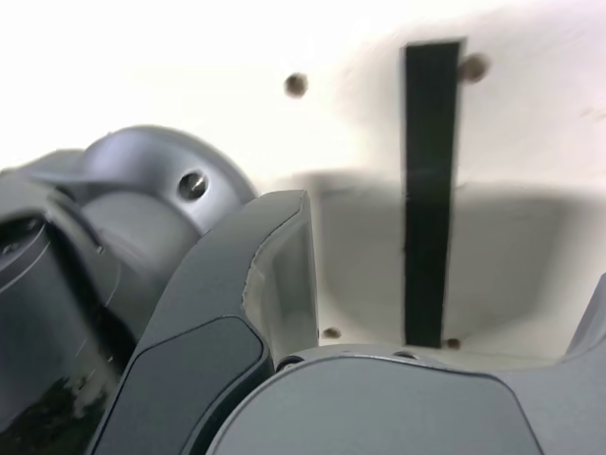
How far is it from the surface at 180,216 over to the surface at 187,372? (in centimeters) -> 10.9 centimeters
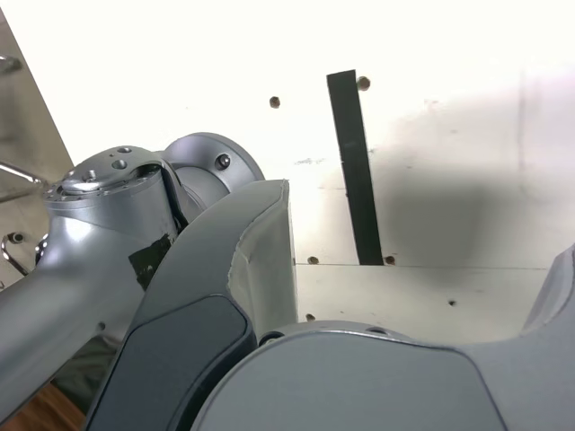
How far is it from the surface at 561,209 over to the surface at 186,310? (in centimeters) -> 24.4 centimeters
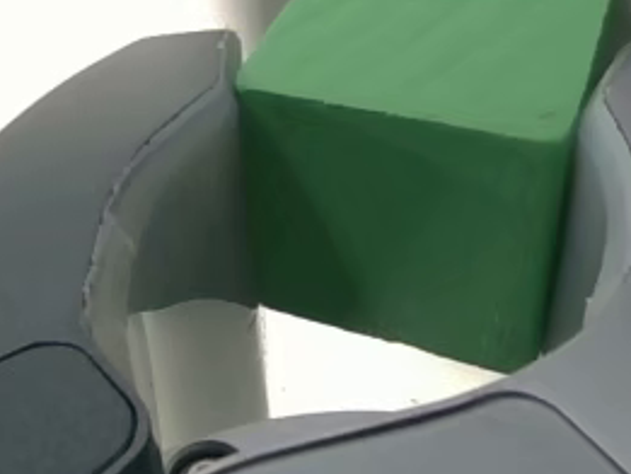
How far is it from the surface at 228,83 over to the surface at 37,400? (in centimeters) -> 4.7 centimeters
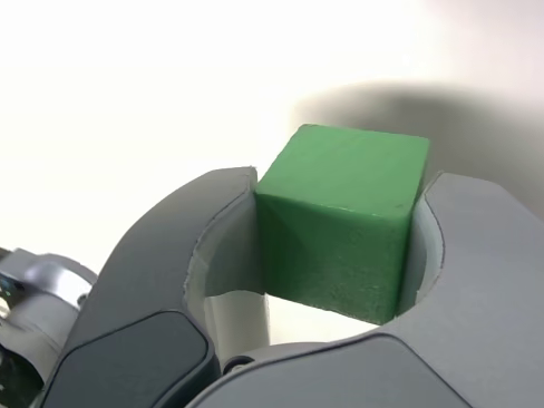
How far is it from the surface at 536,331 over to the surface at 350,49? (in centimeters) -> 15.7 centimeters
